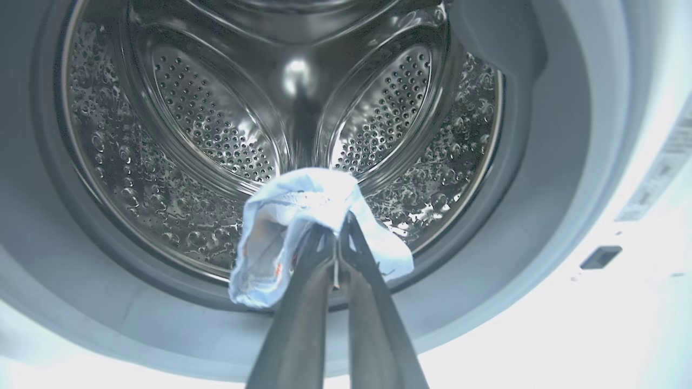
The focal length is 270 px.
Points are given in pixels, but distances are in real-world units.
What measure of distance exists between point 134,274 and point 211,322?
78mm

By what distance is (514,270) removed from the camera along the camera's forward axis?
0.165m

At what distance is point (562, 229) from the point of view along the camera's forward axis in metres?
0.140

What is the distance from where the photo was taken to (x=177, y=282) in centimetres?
25.5

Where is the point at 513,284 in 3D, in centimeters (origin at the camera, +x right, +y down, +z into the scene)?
(10.6, 6.1, 16.5)

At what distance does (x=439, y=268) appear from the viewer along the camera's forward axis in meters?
0.230

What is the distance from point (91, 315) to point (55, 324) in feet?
0.076

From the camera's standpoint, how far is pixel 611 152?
11.4 cm

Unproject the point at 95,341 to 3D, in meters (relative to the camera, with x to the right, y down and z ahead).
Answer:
(-0.169, 0.103, 0.169)

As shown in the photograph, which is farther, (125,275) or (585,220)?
(125,275)

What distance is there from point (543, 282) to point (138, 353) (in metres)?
0.297

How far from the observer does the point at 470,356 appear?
239 millimetres

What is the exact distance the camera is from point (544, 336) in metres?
0.217

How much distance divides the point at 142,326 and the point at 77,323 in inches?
1.99

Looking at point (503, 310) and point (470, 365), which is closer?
point (503, 310)

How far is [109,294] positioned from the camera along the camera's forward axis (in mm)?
190

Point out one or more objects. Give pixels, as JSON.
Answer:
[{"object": "steel drum", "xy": [216, 124]}, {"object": "clothes", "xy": [303, 216]}]
